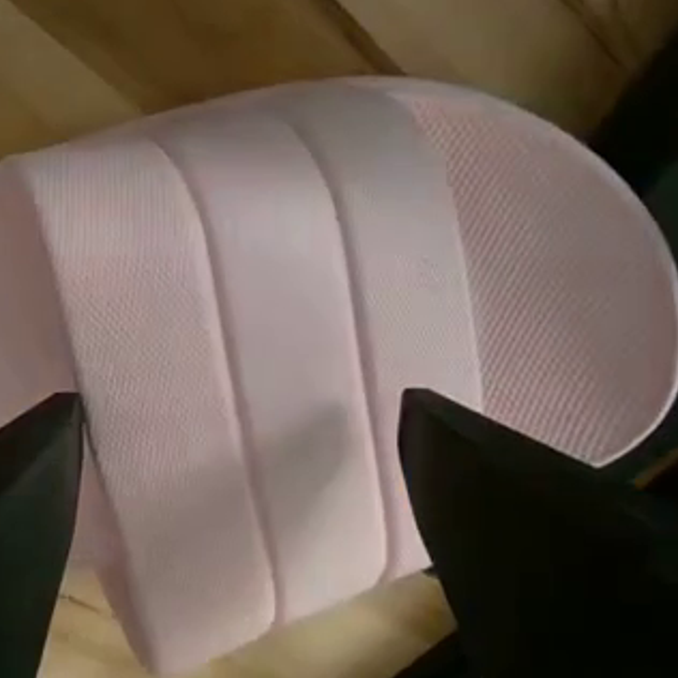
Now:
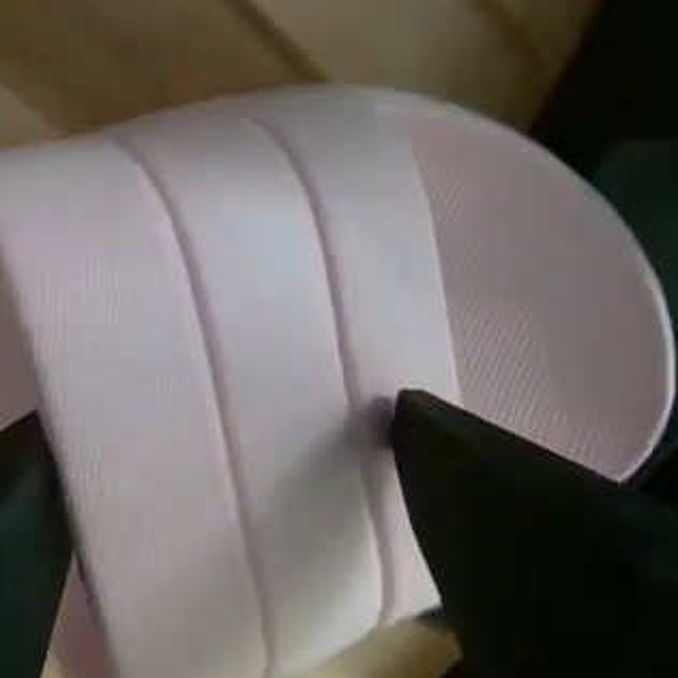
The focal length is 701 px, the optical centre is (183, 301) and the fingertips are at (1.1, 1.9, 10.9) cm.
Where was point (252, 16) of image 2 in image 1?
[323, 0]
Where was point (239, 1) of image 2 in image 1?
out of view
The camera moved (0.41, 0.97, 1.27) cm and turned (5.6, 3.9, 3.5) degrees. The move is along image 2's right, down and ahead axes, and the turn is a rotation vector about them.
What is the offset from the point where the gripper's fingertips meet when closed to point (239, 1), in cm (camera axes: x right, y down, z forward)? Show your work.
Same point in image 1: out of view, so can't triangulate
Depth by eye: about 13.9 cm
Right of the camera = (x - centre x) * depth / focal length = (239 - 183) * 13.9 / 701 = 1.1 cm
Down from the camera = (y - centre y) * depth / focal length = (1 - 301) * 13.9 / 701 = -5.9 cm
Offset = (right, down, depth) - fingertips = (1.1, -5.9, 13.9) - (1.1, 1.9, 10.9) = (0.0, -7.8, 3.0) cm
Would closing now pinch that exact spot? no
